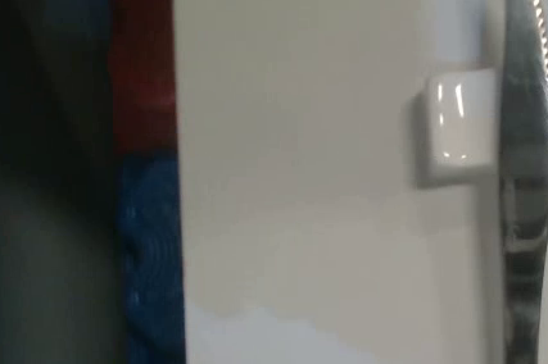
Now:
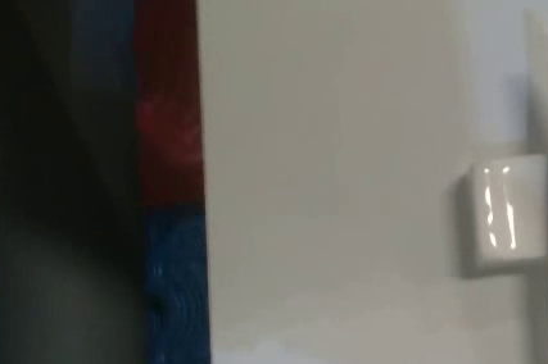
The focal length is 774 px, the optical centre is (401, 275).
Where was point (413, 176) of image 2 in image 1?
[373, 93]
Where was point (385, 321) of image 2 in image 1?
[346, 228]
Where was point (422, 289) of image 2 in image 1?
[381, 198]
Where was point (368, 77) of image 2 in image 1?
[331, 0]
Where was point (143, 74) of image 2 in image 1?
[115, 21]
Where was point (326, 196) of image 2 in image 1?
[291, 112]
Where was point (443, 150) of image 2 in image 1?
[400, 69]
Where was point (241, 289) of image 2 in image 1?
[211, 199]
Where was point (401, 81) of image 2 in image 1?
[361, 4]
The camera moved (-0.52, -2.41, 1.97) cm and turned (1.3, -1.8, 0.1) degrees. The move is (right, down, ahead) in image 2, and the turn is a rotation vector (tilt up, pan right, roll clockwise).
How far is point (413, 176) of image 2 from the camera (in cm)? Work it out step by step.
Match in image 1: (373, 93)
Lens distortion: small
Corrected for the turn = (373, 93) rotated by (-1.3, 1.8, -0.1) degrees = (397, 112)
Parallax in y = 112 − 176 = -64 px
Pixels from centre = 112 − 275 = -163 px
Depth = (focal length × move down − pixels from centre × move ahead) ÷ parallax = (774 × (-2.41) − (-163) × 1.97) ÷ (-64) = (-1865.34 − (-321.11)) ÷ (-64) = -1544.23 ÷ (-64) = 24.1 cm
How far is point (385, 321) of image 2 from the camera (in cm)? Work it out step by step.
Match in image 1: (346, 228)
Lens distortion: small
Corrected for the turn = (346, 228) rotated by (-1.3, 1.8, -0.1) degrees = (370, 246)
Parallax in y = 246 − 321 = -75 px
Pixels from centre = 246 − 275 = -29 px
Depth = (focal length × move down − pixels from centre × move ahead) ÷ parallax = (774 × (-2.41) − (-29) × 1.97) ÷ (-75) = (-1865.34 − (-57.13)) ÷ (-75) = -1808.21 ÷ (-75) = 24.1 cm
